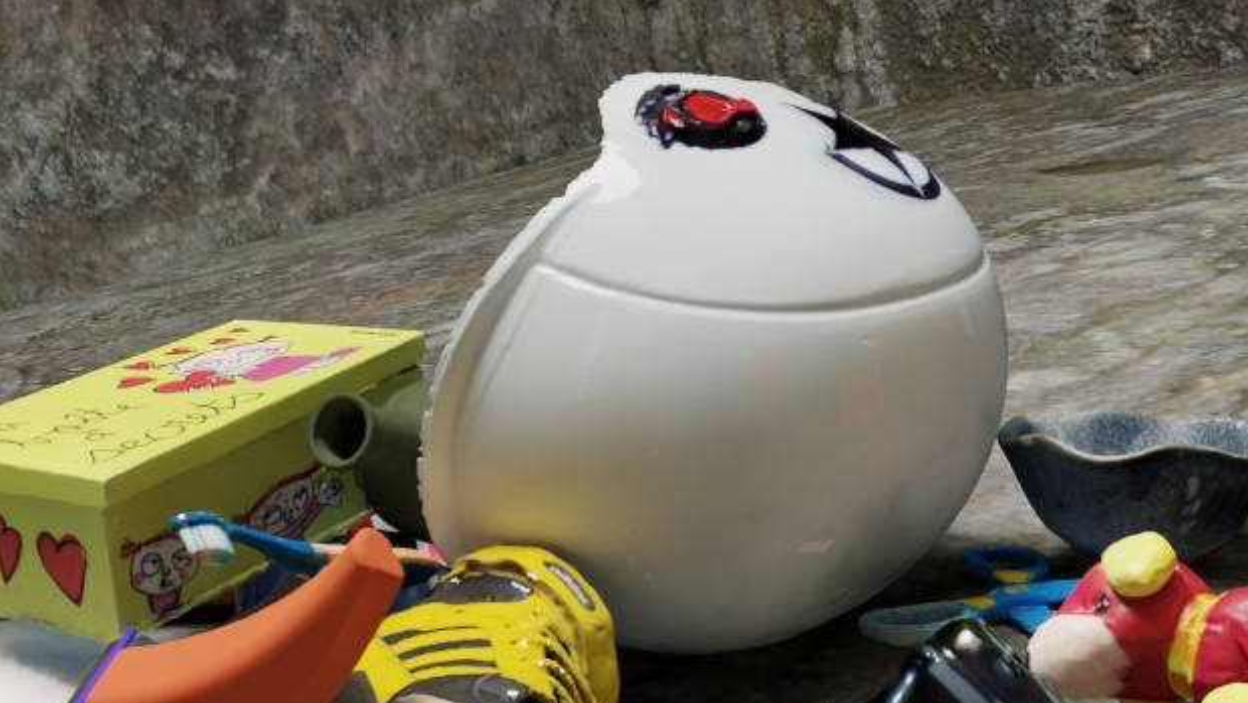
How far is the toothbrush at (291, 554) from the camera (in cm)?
63.9
